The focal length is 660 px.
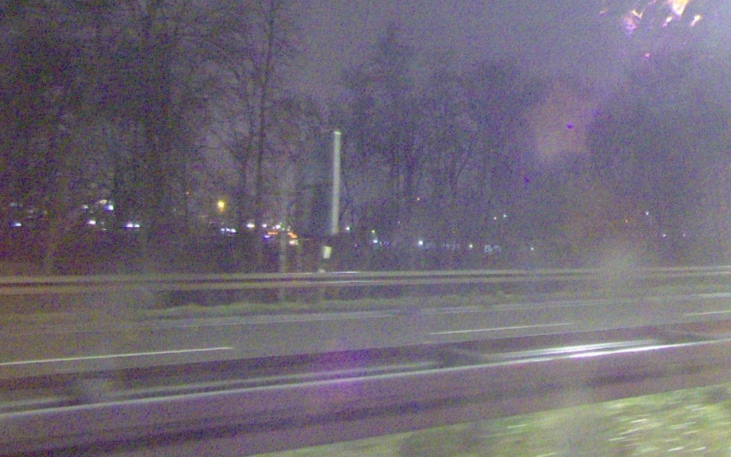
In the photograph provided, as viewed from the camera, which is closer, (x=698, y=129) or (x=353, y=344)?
(x=353, y=344)

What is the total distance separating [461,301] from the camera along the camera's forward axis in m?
15.1

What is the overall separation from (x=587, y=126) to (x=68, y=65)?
142 ft

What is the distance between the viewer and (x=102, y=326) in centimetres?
1220

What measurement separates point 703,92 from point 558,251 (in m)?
11.0

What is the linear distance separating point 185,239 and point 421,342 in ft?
35.3

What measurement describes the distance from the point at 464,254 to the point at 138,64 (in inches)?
506

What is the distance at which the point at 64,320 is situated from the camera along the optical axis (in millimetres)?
12122

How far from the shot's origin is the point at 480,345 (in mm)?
8362

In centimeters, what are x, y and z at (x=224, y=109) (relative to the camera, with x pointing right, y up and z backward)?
(-792, 655, -4005)

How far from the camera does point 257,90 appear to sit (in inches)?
1608

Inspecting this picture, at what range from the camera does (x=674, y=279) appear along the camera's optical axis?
19.1 meters

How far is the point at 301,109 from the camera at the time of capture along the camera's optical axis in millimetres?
44261

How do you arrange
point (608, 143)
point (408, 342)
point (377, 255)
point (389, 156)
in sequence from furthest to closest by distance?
point (608, 143)
point (389, 156)
point (377, 255)
point (408, 342)

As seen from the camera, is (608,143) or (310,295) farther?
(608,143)

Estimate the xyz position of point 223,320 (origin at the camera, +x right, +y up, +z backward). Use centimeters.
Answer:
(-257, -165, -1294)

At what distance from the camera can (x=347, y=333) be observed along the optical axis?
9.93 m

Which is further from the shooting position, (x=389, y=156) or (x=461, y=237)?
(x=389, y=156)

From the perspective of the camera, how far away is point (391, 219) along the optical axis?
19.0m

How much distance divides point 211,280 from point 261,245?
11.8 feet

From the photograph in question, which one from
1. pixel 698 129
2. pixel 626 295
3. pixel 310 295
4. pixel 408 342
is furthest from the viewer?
pixel 698 129

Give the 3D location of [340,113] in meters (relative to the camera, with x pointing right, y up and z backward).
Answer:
(-1.89, 8.75, -53.78)

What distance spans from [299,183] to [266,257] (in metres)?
2.35
